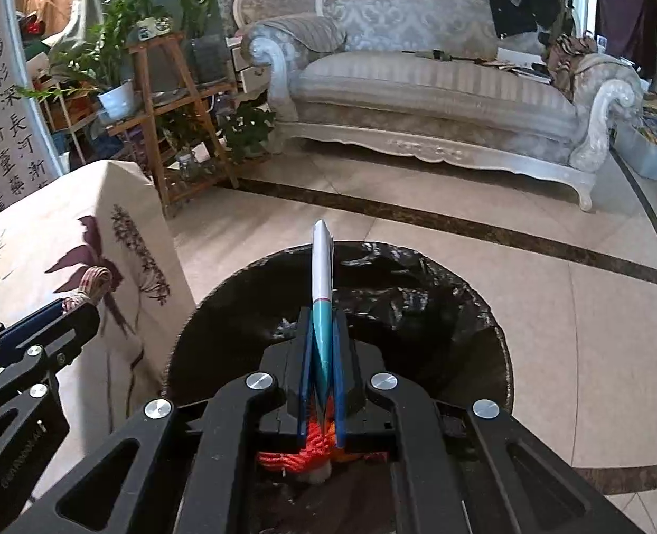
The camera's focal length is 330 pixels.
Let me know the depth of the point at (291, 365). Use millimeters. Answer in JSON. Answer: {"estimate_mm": 93}
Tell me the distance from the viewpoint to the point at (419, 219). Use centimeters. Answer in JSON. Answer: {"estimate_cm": 120.5}
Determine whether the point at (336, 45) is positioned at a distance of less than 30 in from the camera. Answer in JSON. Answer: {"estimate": false}
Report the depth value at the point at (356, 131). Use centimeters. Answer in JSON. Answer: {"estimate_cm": 141.9}
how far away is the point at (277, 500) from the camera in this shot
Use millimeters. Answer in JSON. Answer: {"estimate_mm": 220}
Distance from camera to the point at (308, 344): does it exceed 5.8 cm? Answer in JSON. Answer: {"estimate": true}
